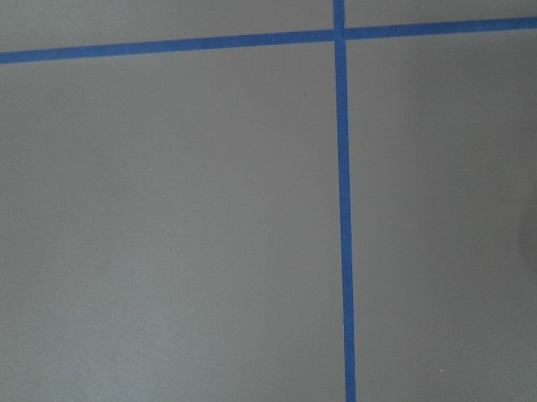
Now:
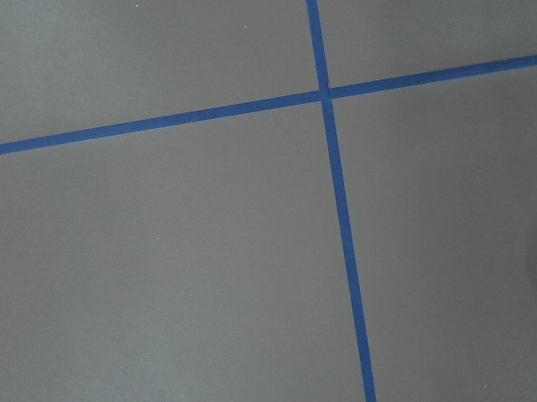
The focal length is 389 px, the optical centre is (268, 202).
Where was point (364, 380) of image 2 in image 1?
[344, 328]
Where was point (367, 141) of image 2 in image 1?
[376, 89]
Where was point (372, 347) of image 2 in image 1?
[355, 298]
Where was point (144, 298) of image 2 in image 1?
[133, 230]
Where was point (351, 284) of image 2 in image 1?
[342, 234]
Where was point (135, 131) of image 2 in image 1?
[134, 54]
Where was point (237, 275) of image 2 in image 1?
[229, 216]
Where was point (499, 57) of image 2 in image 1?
[525, 14]
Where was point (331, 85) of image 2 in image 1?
[346, 25]
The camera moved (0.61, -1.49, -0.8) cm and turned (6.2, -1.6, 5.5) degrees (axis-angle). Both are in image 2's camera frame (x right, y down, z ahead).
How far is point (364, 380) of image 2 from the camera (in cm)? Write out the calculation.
Same point in image 1: (344, 328)
Lens distortion: small
Without the rotation = (344, 328) rotated by (-6.2, 1.6, -5.5) degrees = (373, 368)
Shift in y = 368 - 380 = -12 px
Pixels from centre = 368 - 202 = 166 px
Depth = (focal length * move down - pixels from centre * move ahead) / shift = (389 * (-1.49) - 166 * (-0.8)) / (-12) = (-579.61 - (-132.8)) / (-12) = -446.81 / (-12) = 37.2 cm
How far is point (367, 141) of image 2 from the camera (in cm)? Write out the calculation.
Same point in image 1: (376, 89)
Lens distortion: small
Without the rotation = (376, 89) rotated by (-6.2, 1.6, -5.5) degrees = (376, 123)
Shift in y = 123 - 141 = -18 px
Pixels from centre = 123 - 202 = -79 px
Depth = (focal length * move down - pixels from centre * move ahead) / shift = (389 * (-1.49) - (-79) * (-0.8)) / (-18) = (-579.61 - 63.2) / (-18) = -642.81 / (-18) = 35.7 cm
